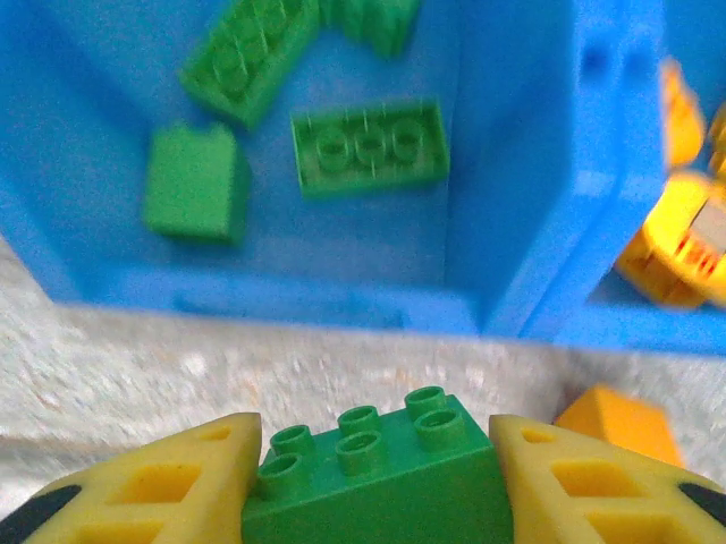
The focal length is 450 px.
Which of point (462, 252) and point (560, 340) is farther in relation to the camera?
point (462, 252)

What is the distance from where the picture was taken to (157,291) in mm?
144

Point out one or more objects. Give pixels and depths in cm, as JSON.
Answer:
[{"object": "blue containers", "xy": [545, 171], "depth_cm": 11.0}, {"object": "orange lego", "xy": [618, 424], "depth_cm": 17.2}, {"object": "green lego", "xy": [379, 481], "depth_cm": 7.6}]

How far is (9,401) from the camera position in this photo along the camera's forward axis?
188 millimetres

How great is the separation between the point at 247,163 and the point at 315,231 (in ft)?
0.139

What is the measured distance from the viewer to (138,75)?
16.5 centimetres

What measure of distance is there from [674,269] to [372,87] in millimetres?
155

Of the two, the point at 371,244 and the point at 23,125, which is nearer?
the point at 23,125

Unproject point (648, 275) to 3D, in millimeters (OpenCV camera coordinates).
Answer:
(126, 1, 199)

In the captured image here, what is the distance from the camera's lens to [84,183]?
0.450 feet

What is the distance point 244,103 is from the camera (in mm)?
190

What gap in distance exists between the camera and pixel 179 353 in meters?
0.195

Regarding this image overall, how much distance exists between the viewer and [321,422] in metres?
0.196

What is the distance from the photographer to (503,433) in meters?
0.079

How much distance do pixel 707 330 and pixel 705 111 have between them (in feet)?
0.441

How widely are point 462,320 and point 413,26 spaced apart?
0.150m

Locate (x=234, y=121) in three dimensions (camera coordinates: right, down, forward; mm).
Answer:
(-59, -67, 196)

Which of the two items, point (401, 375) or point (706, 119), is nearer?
point (401, 375)
